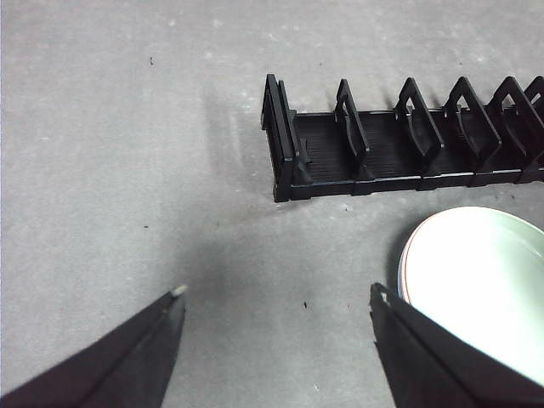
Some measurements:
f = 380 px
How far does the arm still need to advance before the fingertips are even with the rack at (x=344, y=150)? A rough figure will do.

About 36 centimeters along the axis.

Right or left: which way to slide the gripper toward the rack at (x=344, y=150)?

From what I can see, right.

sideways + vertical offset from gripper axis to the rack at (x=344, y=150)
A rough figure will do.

You'd move 8 centimeters right and 3 centimeters down.

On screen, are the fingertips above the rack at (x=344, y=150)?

No.

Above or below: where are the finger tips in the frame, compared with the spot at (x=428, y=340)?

The finger tips appear above the spot at (x=428, y=340) in the frame.

